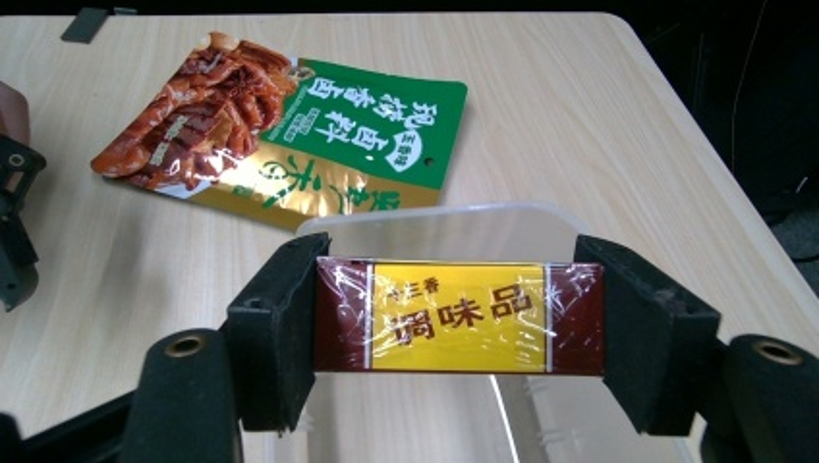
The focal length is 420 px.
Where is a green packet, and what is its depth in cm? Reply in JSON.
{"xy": [277, 139], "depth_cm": 29.7}
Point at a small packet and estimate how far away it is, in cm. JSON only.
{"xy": [420, 315], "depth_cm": 8.3}
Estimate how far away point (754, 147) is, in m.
1.097
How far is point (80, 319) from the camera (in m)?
0.233
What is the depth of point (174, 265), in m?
0.255
